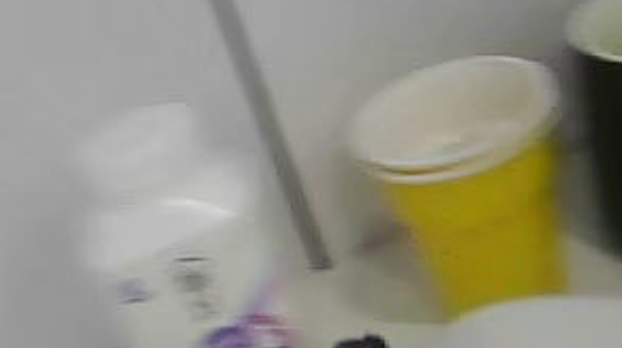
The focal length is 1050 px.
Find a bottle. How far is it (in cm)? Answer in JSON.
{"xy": [180, 248], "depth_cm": 33.0}
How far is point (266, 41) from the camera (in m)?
0.422
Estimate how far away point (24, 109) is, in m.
0.393
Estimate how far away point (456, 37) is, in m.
0.454
